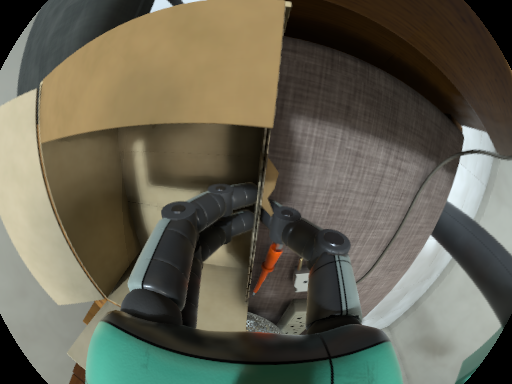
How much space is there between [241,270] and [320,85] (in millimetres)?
199

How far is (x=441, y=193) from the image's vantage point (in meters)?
0.145

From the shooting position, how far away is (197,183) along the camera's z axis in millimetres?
143

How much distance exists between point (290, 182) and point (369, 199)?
90 millimetres

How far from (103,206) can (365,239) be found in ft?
0.936

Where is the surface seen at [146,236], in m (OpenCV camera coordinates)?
(-0.131, 0.053, 0.171)

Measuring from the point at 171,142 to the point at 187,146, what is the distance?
0.016 meters

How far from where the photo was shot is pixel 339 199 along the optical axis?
0.495ft

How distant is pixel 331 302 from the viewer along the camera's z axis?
0.153ft

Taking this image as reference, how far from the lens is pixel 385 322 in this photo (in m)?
1.366

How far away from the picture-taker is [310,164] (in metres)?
0.138

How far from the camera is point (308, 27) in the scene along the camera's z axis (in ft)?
0.348

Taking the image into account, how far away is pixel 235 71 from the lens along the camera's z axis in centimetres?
3.3

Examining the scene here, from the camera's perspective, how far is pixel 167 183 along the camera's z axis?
0.472ft

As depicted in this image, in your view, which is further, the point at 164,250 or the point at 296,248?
the point at 296,248

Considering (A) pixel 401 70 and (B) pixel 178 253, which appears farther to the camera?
(A) pixel 401 70

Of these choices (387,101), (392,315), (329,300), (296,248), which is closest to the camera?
(329,300)

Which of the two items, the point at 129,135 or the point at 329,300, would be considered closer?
the point at 329,300

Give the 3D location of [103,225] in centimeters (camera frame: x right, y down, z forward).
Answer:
(-14.5, 3.2, 11.4)

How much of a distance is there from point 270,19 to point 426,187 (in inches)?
9.80

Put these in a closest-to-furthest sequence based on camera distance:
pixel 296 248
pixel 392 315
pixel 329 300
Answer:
1. pixel 329 300
2. pixel 296 248
3. pixel 392 315

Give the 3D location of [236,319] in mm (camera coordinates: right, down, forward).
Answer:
(-18, 115, 123)

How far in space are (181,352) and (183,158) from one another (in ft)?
0.450
